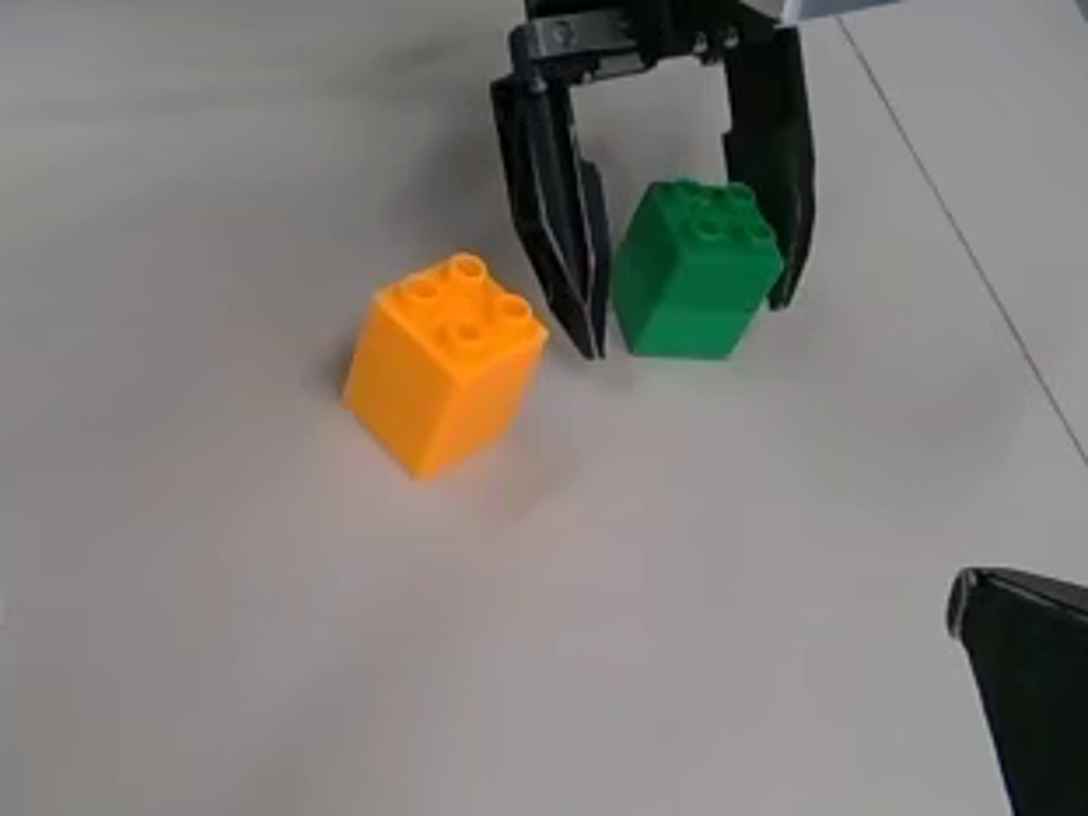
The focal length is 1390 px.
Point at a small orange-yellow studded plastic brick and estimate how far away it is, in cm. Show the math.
Pixel: (453, 344)
Endpoints: (373, 433), (511, 294)
Size in pixels = √((511 - 373)² + (433 - 294)²) = 196 px
True size ≈ 4.6 cm
Depth = focal length · true size / size in pixels = 1390 · 4.6 / 196 = 32.6 cm
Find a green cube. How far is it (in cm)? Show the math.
Pixel: (694, 274)
Endpoints: (693, 354), (701, 186)
Size in pixels = √((701 - 693)² + (354 - 186)²) = 168 px
True size ≈ 4.4 cm
Depth = focal length · true size / size in pixels = 1390 · 4.4 / 168 = 36.4 cm
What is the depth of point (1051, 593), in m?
0.089
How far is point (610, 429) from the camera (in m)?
0.354
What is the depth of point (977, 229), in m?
0.457
